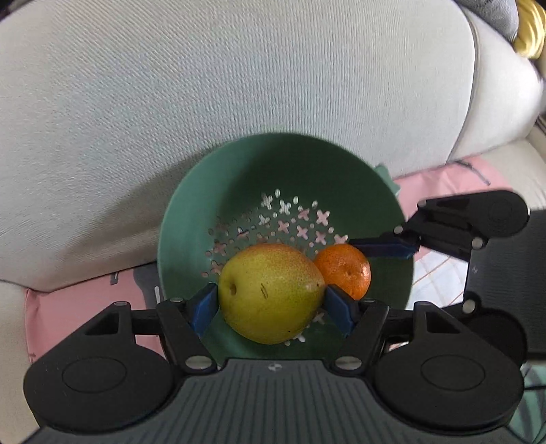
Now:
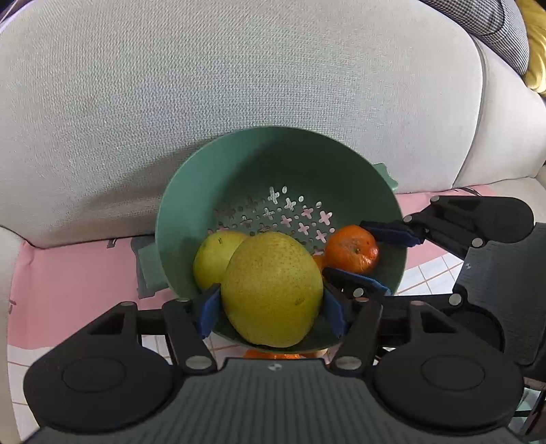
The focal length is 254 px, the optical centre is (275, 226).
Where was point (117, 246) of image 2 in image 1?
[120, 280]
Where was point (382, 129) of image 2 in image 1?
[377, 122]
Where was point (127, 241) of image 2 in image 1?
[130, 273]
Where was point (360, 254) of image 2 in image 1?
moved
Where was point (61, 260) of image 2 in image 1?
[68, 300]
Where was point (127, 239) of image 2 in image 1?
[129, 271]
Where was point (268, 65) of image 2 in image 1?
[252, 73]
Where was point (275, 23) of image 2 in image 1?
[256, 22]
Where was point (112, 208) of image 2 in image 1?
[109, 245]
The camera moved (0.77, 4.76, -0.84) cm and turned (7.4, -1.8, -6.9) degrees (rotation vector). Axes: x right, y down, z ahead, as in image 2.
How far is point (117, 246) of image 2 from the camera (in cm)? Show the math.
In image 1: (120, 280)
Lens distortion: too large to triangulate
Depth by eye ≈ 25.3 cm
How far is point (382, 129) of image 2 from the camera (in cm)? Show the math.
In image 1: (377, 122)
Lens distortion: too large to triangulate
Depth by eye ≈ 27.7 cm
